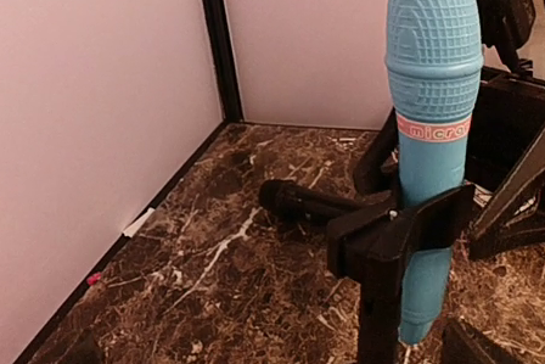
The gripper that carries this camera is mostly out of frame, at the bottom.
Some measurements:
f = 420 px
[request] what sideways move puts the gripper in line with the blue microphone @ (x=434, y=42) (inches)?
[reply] 2.3 in to the right
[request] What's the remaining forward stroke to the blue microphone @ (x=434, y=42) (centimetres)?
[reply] 7.9 cm
